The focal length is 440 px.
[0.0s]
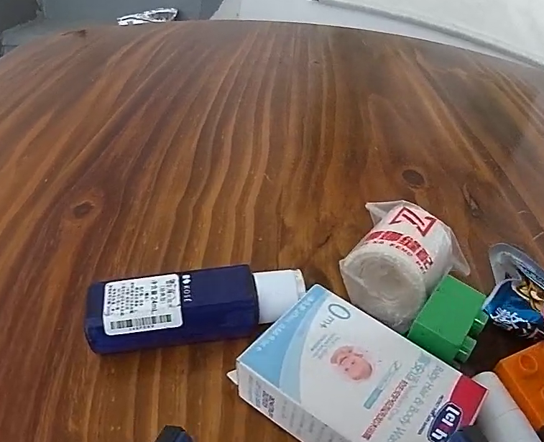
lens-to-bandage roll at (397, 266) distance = 160 mm
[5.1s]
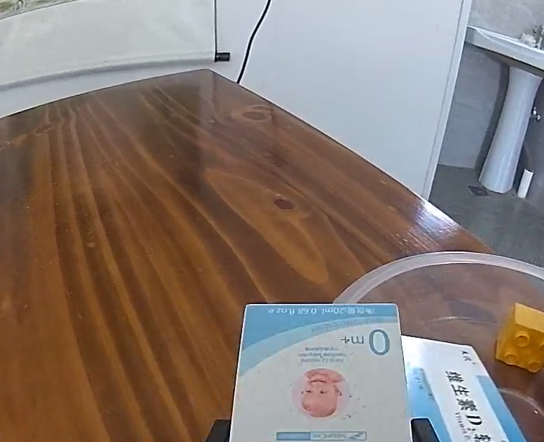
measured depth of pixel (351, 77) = 1165 mm
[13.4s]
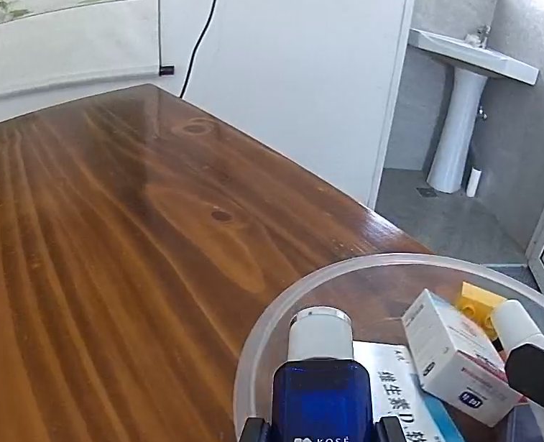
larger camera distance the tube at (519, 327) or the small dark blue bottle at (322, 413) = the tube
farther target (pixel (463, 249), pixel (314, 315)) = pixel (463, 249)
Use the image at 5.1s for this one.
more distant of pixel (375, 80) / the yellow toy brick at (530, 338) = pixel (375, 80)
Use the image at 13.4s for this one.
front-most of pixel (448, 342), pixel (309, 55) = pixel (448, 342)
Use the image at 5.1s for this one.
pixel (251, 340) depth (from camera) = 117 mm
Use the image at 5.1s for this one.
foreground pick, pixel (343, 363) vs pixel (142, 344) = pixel (343, 363)
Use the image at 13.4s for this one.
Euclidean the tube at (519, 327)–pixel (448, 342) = 37 mm
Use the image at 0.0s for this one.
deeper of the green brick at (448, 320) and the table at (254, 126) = the table
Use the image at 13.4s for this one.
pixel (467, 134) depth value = 2049 mm
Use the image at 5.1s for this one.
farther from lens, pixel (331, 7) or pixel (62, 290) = pixel (331, 7)
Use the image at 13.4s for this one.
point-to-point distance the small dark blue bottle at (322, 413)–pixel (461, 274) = 200 mm
